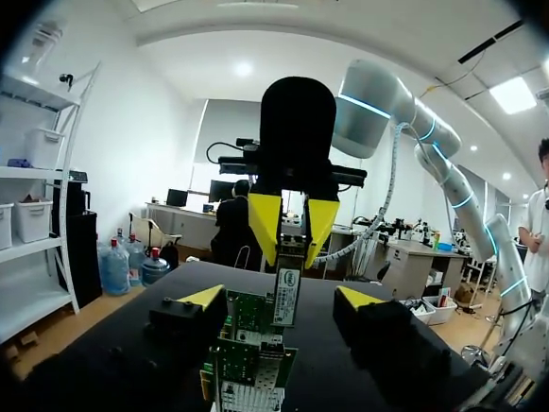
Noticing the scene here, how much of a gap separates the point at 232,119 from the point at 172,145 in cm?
107.1

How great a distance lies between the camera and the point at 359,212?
2886 mm

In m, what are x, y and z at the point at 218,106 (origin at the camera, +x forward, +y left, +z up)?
(3.012, 0.959, 1.712)

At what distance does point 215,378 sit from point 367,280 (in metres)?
1.871

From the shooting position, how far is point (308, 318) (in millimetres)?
382

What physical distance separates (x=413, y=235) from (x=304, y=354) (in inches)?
119.64

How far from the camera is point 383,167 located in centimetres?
284.9

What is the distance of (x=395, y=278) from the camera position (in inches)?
64.31

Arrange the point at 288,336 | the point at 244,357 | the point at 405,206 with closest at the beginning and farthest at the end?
the point at 244,357
the point at 288,336
the point at 405,206

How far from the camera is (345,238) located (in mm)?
2722

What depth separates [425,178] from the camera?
8.961 ft

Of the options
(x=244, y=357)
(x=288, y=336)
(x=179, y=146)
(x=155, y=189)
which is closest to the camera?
(x=244, y=357)

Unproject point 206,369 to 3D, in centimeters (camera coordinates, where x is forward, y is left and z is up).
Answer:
(11.0, 5.5, -12.7)

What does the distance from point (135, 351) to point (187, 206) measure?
2790 mm

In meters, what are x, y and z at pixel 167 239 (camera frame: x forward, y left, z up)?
(1.888, 1.144, -0.348)

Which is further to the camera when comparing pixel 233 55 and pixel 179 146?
pixel 179 146

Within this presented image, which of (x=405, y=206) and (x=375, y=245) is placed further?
(x=405, y=206)

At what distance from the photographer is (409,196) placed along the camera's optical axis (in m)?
2.766

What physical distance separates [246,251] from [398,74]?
2449 millimetres

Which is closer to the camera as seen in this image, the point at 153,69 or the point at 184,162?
the point at 153,69

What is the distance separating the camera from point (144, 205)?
91.29 inches

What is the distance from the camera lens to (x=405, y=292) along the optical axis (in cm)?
154.8

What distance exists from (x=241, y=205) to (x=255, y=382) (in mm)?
1775
